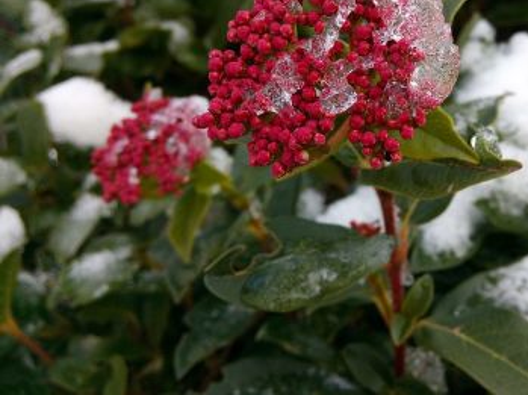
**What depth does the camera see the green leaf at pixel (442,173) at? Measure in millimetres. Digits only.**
284

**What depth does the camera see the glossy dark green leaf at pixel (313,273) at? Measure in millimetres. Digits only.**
297

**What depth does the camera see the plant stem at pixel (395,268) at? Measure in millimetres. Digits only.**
327

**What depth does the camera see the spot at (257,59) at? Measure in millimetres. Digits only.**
272

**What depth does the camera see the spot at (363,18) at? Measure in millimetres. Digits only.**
271

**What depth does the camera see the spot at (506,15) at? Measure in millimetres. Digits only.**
459

